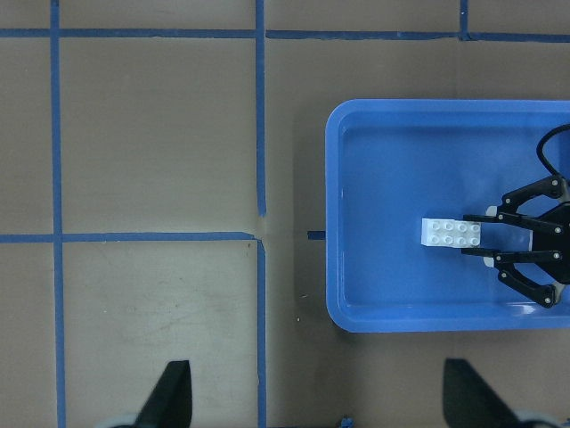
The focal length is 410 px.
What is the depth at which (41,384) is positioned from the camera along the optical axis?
49.5cm

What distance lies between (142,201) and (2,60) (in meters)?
0.234

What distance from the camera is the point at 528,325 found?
18.83 inches

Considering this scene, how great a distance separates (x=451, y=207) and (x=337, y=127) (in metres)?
0.173

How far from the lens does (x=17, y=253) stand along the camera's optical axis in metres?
0.490

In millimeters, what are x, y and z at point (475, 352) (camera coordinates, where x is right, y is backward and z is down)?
(231, -510, 173)

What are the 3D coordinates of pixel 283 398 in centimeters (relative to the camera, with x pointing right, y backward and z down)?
(-0.6, -50.4, 22.6)

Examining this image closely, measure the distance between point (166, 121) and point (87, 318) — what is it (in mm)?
255

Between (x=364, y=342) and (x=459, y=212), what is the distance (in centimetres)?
19.7

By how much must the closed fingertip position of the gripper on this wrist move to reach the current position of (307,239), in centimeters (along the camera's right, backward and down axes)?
(1.1, -34.0, -2.7)

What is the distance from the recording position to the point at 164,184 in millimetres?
494

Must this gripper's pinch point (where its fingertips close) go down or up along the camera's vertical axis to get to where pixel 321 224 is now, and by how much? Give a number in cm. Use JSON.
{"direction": "up", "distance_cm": 4.5}

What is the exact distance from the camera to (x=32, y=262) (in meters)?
0.491

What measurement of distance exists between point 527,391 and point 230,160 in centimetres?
46.8

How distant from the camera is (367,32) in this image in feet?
1.633

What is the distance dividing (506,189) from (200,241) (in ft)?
1.242

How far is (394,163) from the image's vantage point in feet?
1.641

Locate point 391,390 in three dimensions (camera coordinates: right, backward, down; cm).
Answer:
(12.6, -50.8, 21.9)

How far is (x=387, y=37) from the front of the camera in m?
0.499

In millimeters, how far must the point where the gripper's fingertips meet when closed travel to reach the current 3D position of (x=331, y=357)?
366

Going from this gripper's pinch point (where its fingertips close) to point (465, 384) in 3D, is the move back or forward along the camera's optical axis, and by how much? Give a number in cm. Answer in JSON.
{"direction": "back", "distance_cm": 3.2}

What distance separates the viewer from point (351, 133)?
0.497 metres
